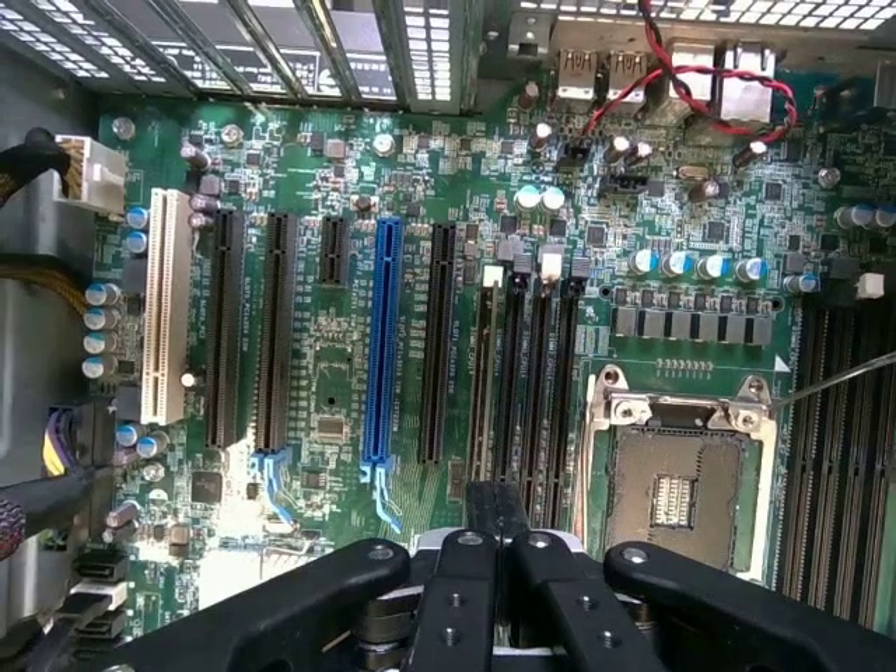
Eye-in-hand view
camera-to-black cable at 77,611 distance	7.8 in
